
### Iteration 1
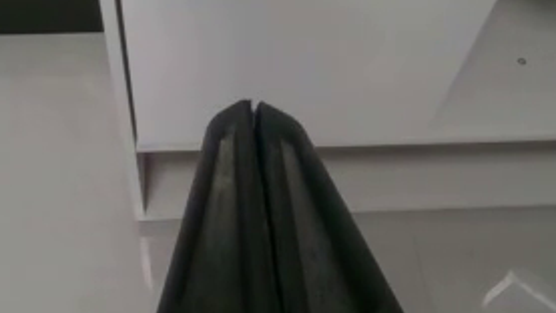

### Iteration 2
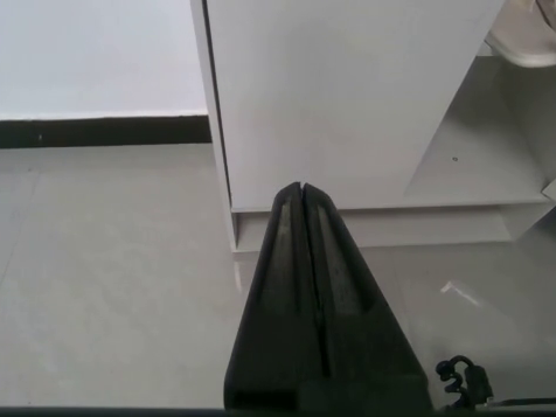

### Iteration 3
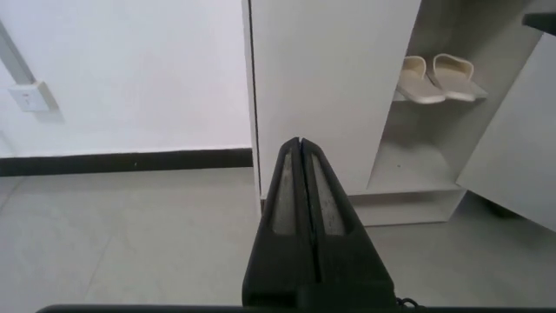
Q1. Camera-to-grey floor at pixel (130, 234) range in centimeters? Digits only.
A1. 56.9

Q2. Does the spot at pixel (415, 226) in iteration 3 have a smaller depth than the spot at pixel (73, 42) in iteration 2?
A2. no

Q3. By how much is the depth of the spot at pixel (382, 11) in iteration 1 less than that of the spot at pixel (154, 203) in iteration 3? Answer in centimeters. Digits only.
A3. 28.0

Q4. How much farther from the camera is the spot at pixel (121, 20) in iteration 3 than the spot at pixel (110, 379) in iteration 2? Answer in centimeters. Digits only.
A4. 7.6

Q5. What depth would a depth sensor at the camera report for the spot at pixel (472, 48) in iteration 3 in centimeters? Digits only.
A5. 46.0

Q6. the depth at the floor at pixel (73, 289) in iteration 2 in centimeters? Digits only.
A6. 47.9

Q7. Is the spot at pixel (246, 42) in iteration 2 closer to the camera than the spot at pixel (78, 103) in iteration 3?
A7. yes

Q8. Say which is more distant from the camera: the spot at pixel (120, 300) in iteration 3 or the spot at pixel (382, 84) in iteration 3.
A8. spot at pixel (120, 300) in iteration 3

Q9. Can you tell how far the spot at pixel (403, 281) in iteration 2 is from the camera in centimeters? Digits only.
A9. 50.5

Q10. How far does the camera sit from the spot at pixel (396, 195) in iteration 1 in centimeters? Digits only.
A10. 53.9

